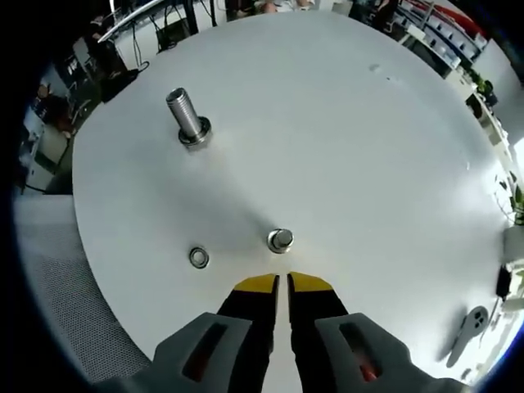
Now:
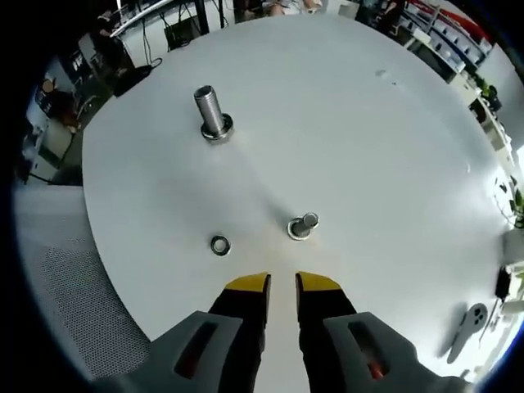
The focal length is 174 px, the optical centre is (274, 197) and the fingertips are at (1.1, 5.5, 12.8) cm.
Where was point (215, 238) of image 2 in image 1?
[194, 250]
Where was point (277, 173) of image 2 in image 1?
[259, 178]
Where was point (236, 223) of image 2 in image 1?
[215, 233]
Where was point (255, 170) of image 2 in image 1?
[234, 176]
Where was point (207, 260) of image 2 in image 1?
[187, 273]
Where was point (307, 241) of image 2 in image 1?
[289, 252]
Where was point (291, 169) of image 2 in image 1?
[274, 173]
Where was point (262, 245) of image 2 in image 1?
[242, 257]
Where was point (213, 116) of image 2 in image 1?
[188, 120]
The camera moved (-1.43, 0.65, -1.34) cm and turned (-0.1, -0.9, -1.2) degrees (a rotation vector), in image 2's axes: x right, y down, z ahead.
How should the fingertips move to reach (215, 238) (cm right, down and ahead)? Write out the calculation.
Same point in image 1: (194, 250)
Lens distortion: too large to triangulate
Depth by eye ≈ 14.8 cm
Right of the camera ≈ -5.4 cm
Down from the camera ≈ 3.7 cm
From the fingertips = (right, down, depth) - fingertips = (-5.4, 3.7, 14.8) - (1.1, 5.5, 12.8) = (-6.5, -1.8, 2.0) cm
Between the fingers? no
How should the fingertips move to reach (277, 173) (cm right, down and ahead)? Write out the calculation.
Same point in image 1: (259, 178)
Lens distortion: small
Without the rotation = (259, 178) rotated by (0.1, 0.9, 1.2) degrees = (262, 177)
Shift in x = 262 - 277 = -15 px
Pixels from centre = 262 - 274 = -12 px
Depth = (focal length * move right - pixels from centre * move ahead) / shift = (174 * (-1.43) - (-12) * (-1.34)) / (-15) = (-248.82 - 16.08) / (-15) = -264.9 / (-15) = 17.7 cm
Right of the camera = (x - centre x) * depth / focal length = (277 - 274) * 17.7 / 174 = 0.3 cm
Down from the camera = (y - centre y) * depth / focal length = (173 - 197) * 17.7 / 174 = -2.4 cm
From the fingertips = (right, down, depth) - fingertips = (0.3, -2.4, 17.7) - (1.1, 5.5, 12.8) = (-0.8, -7.9, 4.9) cm
Between the fingers? no
